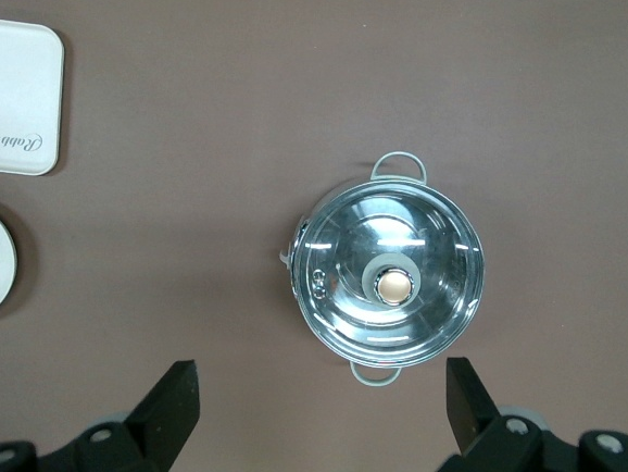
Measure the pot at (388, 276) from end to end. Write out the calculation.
Actual size ≈ 24.9 cm
Opposite edges: (328, 193), (445, 349)
Apparent size = sqrt((445 - 328)^2 + (349 - 193)^2) = 195 px
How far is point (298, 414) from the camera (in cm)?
67.3
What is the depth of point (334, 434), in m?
0.677
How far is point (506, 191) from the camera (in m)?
0.653
